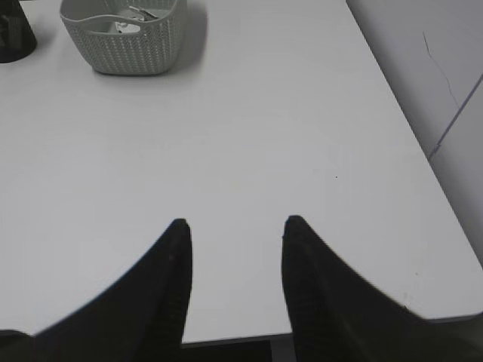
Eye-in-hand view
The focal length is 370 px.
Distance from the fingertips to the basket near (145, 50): 42 centimeters.
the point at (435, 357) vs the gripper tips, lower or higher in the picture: Lower.
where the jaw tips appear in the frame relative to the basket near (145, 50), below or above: Below.
